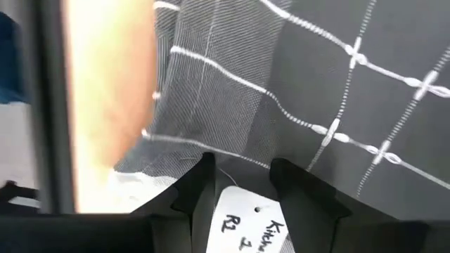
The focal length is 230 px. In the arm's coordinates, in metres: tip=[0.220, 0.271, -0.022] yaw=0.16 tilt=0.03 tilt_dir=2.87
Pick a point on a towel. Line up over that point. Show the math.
Towel: pixel (232, 158)
Spot straight below the gripper: (247, 166)
Gap right in the image ≈ -0.007 m
Gap up in the image ≈ 0.006 m
Image right, in the arm's axes = (cos(yaw), sin(yaw)) = (cos(0.16), sin(0.16)) = (0.987, 0.159)
Image up, in the arm's axes = (-sin(yaw), cos(yaw)) = (-0.159, 0.987)
Move = gap right · image right + gap up · image up = -0.007 · (0.987, 0.159) + 0.006 · (-0.159, 0.987) = (-0.008, 0.005) m
Goal = tip + move = (0.220, 0.271) + (-0.008, 0.005) = (0.212, 0.276) m
Distance to move = √((-0.008)² + 0.005²) = 0.009 m
Lined up to begin with (within 0.02 m)? 0.009 < 0.02, so yes
